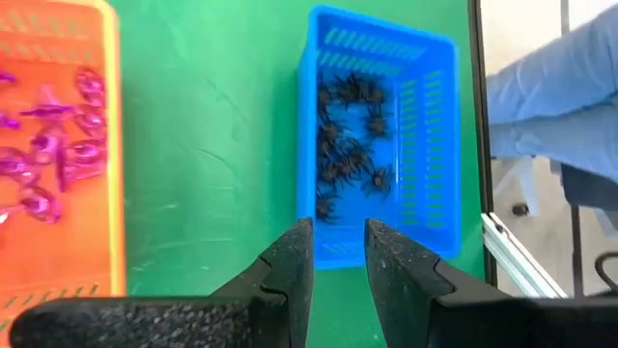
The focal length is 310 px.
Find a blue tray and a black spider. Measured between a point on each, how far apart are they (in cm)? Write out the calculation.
Blue tray: pixel (396, 54), depth ≈ 22.8 cm
Black spider: pixel (324, 209), depth ≈ 23.4 cm
Gap across the image ≈ 12.5 cm
Depth gap = 23.4 − 22.8 = 0.6 cm
Total distance = √(gap across the image² + depth gap²) = √(12.5² + 0.6²) = 12.5 cm
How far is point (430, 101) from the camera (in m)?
0.235
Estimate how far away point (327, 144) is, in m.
0.236
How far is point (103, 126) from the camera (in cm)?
18.4
